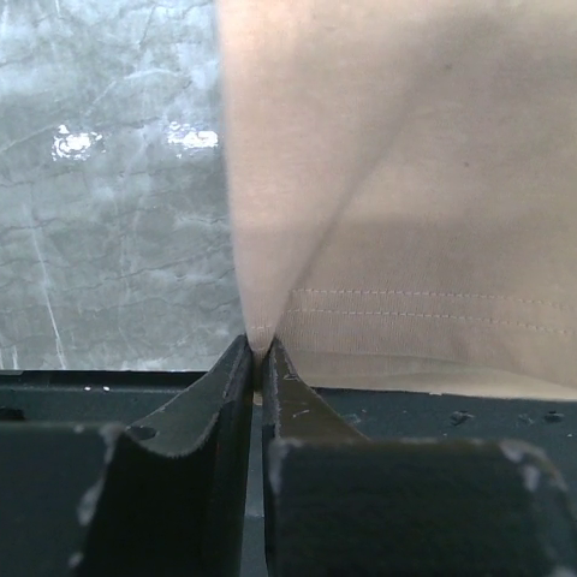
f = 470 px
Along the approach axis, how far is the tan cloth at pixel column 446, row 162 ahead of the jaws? 2.3 cm
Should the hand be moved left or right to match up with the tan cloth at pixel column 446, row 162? right
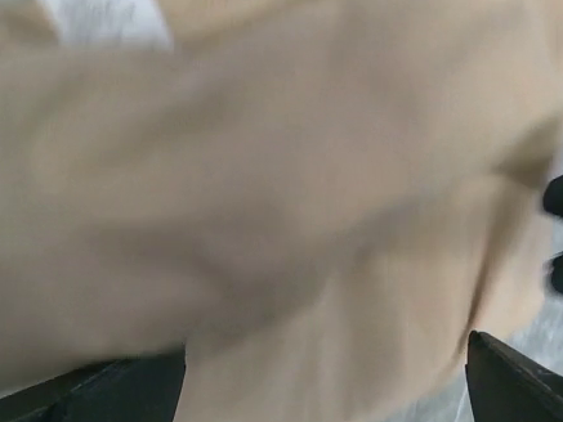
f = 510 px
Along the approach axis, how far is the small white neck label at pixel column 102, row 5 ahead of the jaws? 8.2 cm
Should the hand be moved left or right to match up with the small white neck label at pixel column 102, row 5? left
